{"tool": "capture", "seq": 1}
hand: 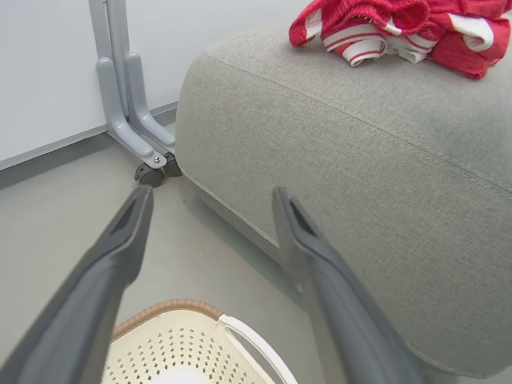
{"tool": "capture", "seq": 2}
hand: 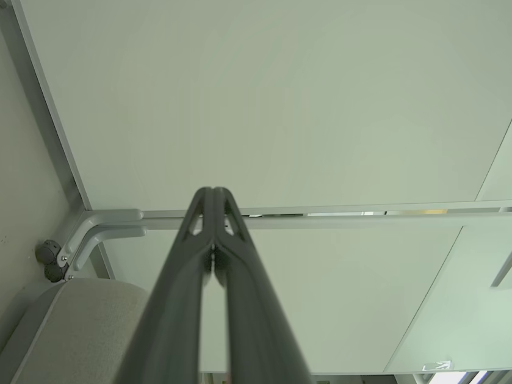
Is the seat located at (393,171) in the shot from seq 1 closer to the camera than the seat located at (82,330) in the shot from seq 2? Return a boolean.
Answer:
True
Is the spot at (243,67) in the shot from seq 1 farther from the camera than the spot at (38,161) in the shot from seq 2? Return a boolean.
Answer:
False
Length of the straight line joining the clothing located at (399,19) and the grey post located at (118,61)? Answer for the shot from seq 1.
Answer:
Around 53.6cm
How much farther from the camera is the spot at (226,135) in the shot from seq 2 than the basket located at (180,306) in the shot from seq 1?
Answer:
42.6cm
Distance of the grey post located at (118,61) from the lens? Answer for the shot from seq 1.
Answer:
Around 61.1cm
